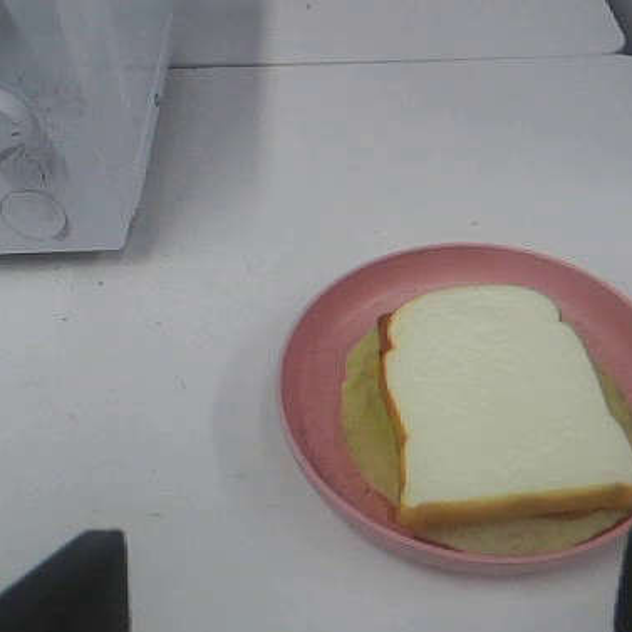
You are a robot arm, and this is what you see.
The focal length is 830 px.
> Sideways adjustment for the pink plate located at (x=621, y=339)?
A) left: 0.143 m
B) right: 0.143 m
B
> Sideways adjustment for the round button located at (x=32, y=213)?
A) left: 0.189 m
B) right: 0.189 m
A
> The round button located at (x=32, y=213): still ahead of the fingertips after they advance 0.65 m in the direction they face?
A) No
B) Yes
A
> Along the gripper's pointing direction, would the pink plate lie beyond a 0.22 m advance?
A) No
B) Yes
B
